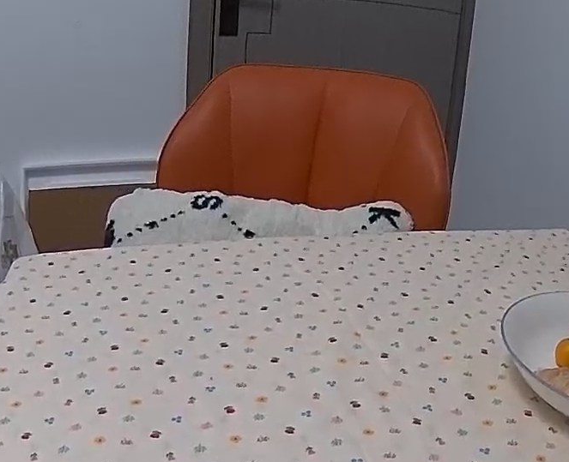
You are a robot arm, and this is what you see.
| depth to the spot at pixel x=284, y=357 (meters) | 0.495 |
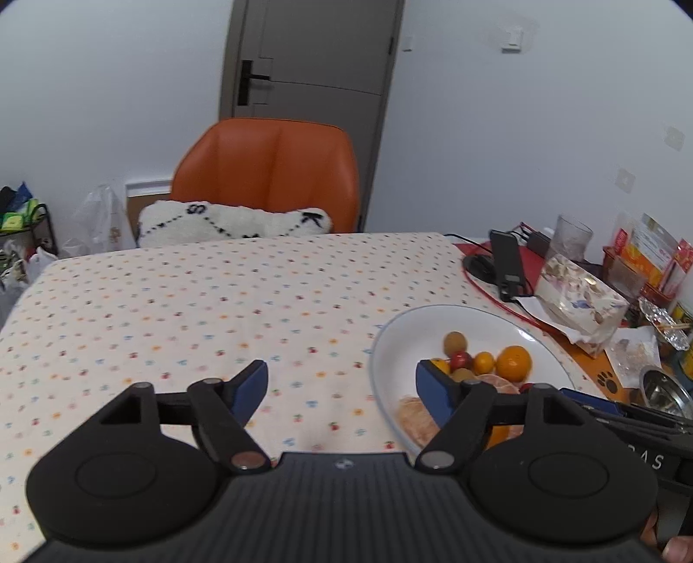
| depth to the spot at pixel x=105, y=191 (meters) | 1.129 |
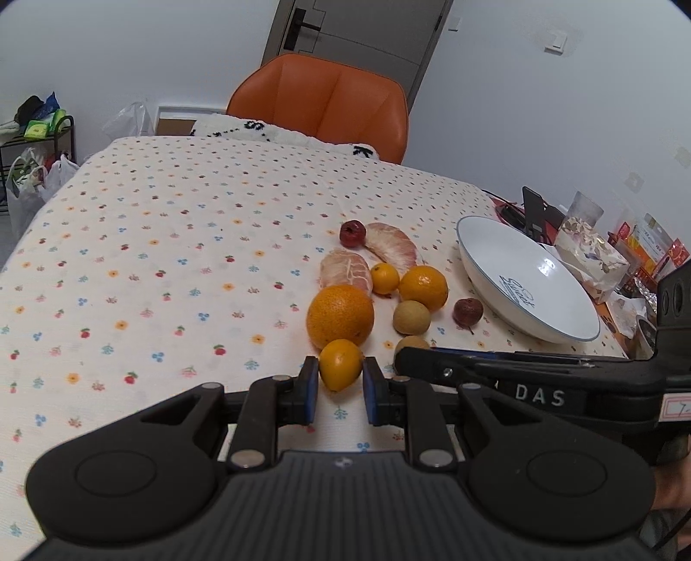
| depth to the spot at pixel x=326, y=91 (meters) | 0.749 |
